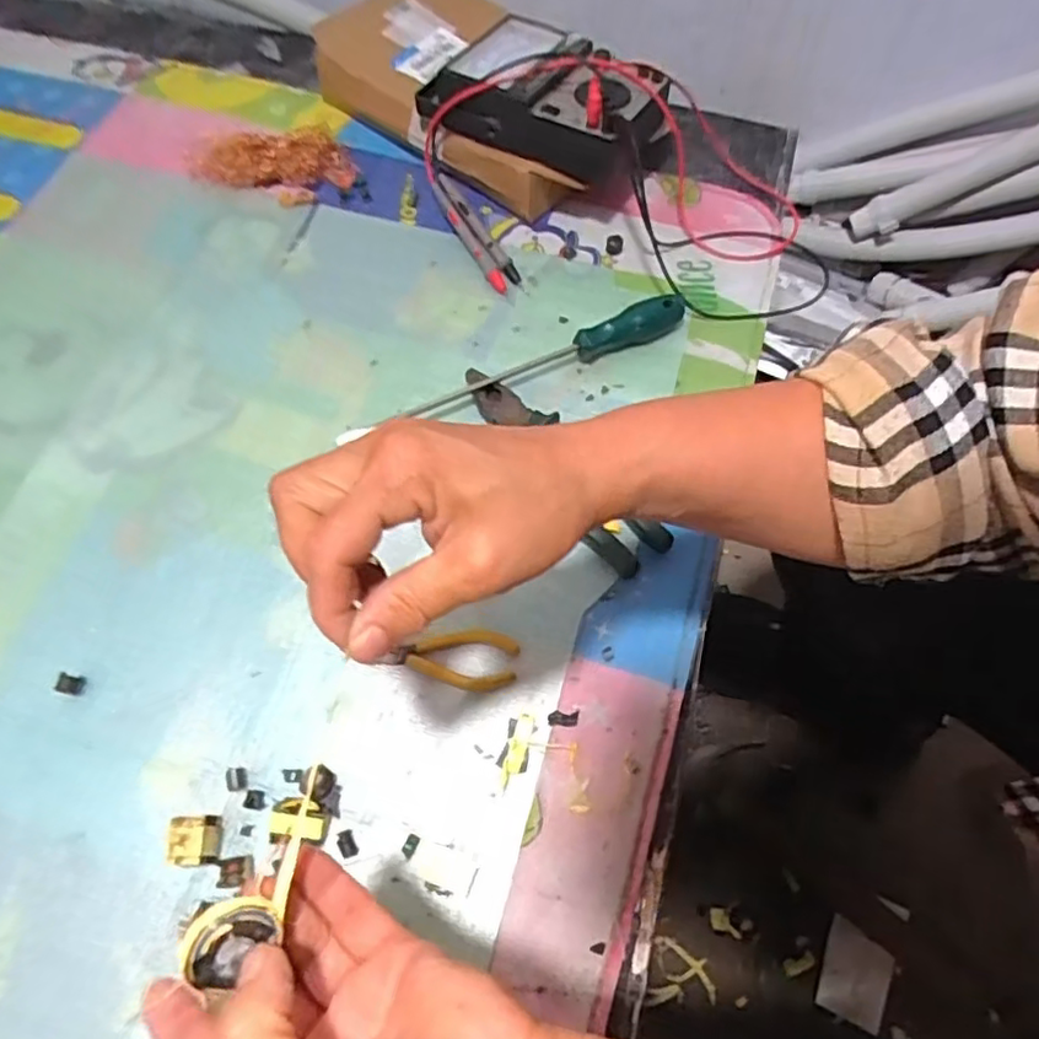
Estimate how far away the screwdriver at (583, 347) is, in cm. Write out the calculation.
Opposite edges: (341, 435), (684, 317)
Actual span across the view ≈ 28.2 cm
Span in the image = √((684 - 341)² + (435 - 317)²) = 363 px
Focal length ≈ 740 px
Distance from the camera = focal length · actual span / span in the image = 740 · 28.2 / 363 = 57.5 cm
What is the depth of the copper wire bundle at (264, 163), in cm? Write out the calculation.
Opposite edges: (192, 161), (355, 165)
Actual span across the view ≈ 14.7 cm
Span in the image = √((355 - 192)² + (165 - 161)²) = 163 px
Distance from the camera = focal length · actual span / span in the image = 740 · 14.7 / 163 = 66.7 cm
